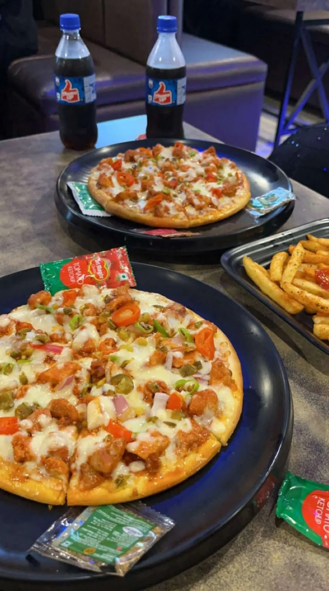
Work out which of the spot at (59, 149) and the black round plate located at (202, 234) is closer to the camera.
the black round plate located at (202, 234)
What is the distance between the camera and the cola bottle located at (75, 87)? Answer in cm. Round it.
103 centimetres
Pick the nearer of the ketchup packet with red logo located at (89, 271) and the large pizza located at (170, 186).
the ketchup packet with red logo
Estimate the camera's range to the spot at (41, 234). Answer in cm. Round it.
92 centimetres
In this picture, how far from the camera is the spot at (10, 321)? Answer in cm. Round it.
72 centimetres
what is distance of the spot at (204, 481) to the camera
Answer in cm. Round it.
62 centimetres
